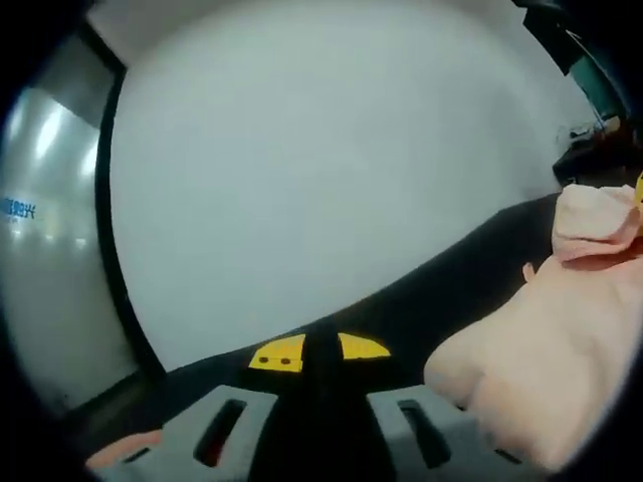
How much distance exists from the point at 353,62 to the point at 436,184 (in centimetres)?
51.0

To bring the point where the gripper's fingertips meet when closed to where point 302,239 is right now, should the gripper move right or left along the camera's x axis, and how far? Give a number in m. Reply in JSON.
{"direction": "left", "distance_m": 0.053}

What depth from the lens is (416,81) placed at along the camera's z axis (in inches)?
21.64

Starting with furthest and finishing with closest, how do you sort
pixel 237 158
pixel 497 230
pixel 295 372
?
pixel 237 158, pixel 497 230, pixel 295 372

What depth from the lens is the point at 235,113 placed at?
0.500 metres

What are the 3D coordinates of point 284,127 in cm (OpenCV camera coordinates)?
(-11.4, -31.2, 50.6)

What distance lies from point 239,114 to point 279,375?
25.48 inches

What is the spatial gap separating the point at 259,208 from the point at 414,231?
1.282 feet

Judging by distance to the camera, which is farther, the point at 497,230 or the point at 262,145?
the point at 262,145

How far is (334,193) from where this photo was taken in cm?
50.4

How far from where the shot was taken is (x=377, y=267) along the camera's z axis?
0.502m

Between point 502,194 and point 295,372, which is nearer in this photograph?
point 295,372

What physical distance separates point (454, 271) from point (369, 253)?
21.6 cm

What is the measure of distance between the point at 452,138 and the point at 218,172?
0.714 metres

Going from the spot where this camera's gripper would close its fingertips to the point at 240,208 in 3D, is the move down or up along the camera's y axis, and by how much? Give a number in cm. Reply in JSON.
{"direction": "up", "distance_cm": 13.4}

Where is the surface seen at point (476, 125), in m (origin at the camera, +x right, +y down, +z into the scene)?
(0.560, -0.439, 0.556)

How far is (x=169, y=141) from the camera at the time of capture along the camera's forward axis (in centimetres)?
48.1

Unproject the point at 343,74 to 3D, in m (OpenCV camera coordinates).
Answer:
(0.052, -0.545, 0.532)

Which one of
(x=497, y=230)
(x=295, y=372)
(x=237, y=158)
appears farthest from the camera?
(x=237, y=158)

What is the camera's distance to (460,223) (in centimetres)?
52.7

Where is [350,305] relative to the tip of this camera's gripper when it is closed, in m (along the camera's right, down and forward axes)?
(0.057, 0.098, 0.359)

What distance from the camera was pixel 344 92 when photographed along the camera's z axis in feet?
1.726

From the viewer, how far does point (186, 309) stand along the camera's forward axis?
459mm

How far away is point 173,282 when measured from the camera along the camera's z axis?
46.0 cm

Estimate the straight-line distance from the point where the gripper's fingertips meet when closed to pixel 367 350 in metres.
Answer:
0.040

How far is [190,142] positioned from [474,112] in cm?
100.4
